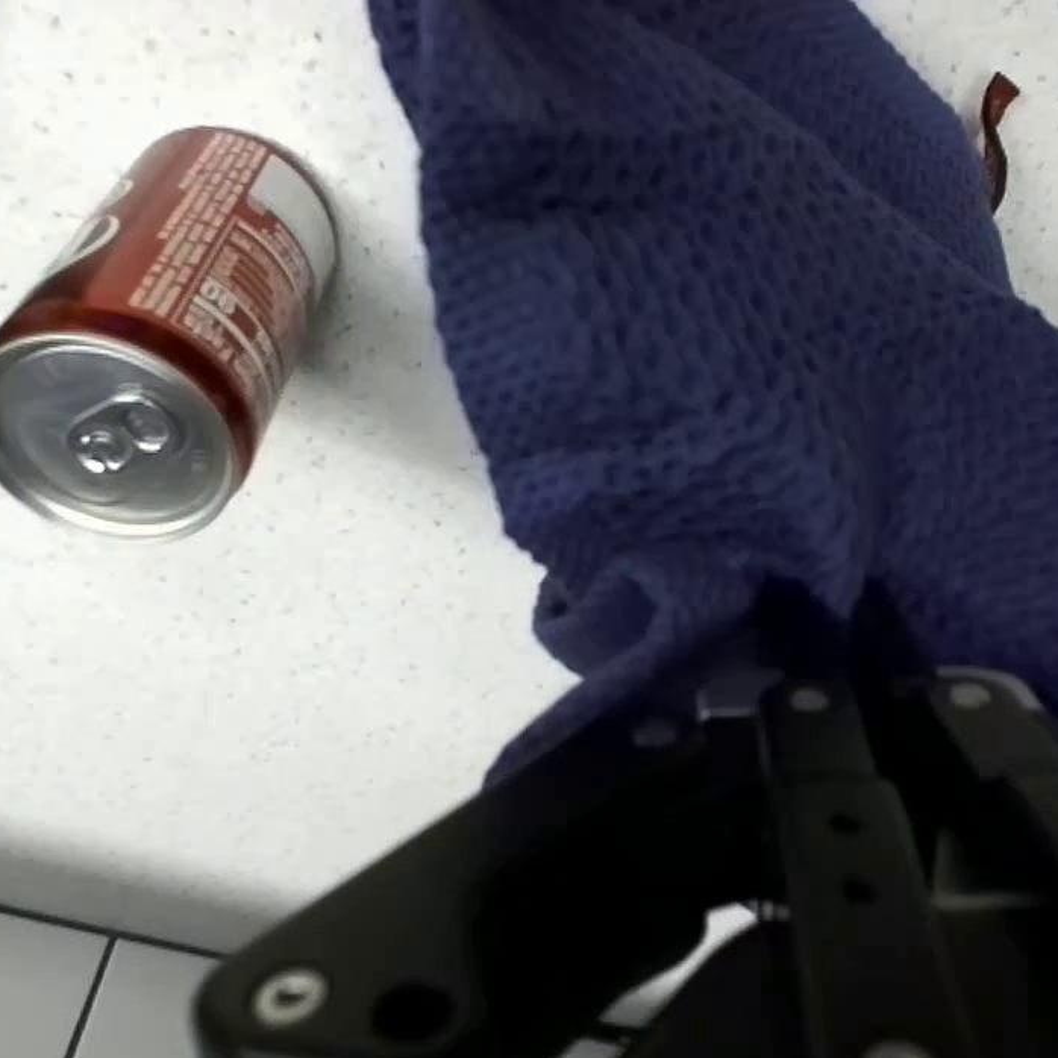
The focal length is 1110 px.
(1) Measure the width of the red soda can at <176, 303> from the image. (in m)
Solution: 0.05
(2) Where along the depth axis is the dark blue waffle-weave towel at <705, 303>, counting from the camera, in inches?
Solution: 5
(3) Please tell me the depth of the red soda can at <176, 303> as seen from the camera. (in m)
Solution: 0.23
